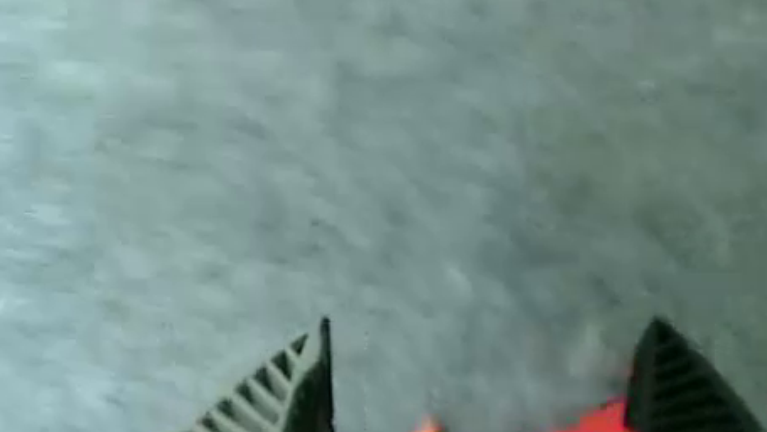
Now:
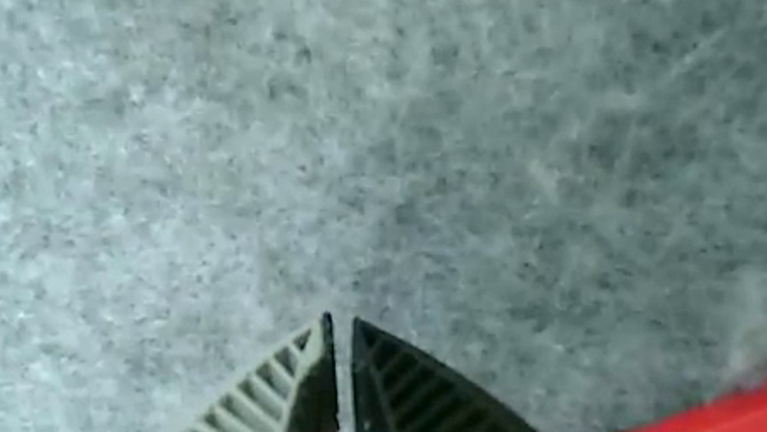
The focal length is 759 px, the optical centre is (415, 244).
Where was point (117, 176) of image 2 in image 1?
[224, 309]
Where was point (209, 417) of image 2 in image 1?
on the gripper
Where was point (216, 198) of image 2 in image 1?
[279, 315]
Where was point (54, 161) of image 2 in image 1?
[191, 304]
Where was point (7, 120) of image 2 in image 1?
[167, 285]
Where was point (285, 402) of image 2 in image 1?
on the gripper
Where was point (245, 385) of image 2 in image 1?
on the gripper
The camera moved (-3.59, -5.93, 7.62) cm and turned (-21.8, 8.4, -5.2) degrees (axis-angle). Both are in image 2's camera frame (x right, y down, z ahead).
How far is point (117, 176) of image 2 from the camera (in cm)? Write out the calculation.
In image 1: (224, 309)
Lens distortion: small
Without the rotation = (224, 309) rotated by (21.8, -8.4, 5.2) degrees = (95, -17)
Shift in y = -17 − 176 = -193 px
Pixels from centre = -17 − 244 = -261 px
Depth = (focal length × move down − pixels from centre × move ahead) / shift = (759 × (-5.93) − (-261) × 7.62) / (-193) = (-4500.87 − (-1988.82)) / (-193) = -2512.05 / (-193) = 13.0 cm
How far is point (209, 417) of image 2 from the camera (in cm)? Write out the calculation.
In image 1: it moves with the camera, so can't triangulate
Depth by eye ≈ 10.0 cm
